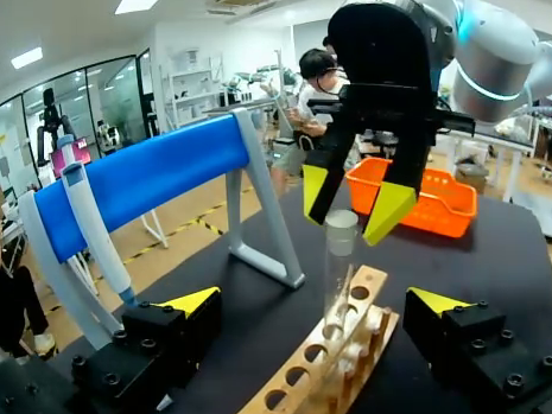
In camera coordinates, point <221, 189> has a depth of 2.73m.
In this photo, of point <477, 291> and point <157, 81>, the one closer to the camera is point <477, 291>.
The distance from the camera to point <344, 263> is 0.17m.
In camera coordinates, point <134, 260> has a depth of 1.74m.
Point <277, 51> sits 2.72m from the camera.
